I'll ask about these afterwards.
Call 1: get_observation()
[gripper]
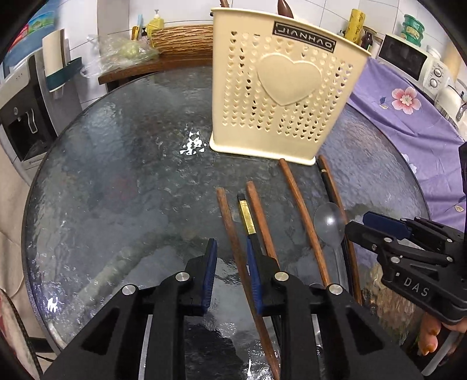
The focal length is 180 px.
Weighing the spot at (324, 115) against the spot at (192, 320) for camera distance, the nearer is the spot at (192, 320).
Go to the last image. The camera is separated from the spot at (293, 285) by 2.8 inches.
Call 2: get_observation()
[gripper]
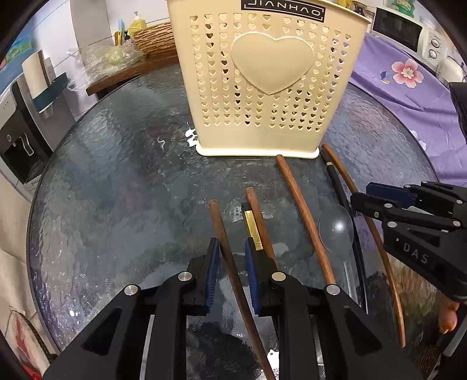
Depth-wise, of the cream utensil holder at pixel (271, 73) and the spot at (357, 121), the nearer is the cream utensil holder at pixel (271, 73).
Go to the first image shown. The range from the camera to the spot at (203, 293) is 2.8 inches.
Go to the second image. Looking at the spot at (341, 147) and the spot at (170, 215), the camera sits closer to the spot at (170, 215).
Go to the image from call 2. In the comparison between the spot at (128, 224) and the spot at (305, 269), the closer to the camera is the spot at (305, 269).
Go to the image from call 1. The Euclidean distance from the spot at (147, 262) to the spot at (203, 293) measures 3.1 inches.
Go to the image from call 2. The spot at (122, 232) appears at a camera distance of 5.4 inches.
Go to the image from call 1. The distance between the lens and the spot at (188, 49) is 19.9 inches.
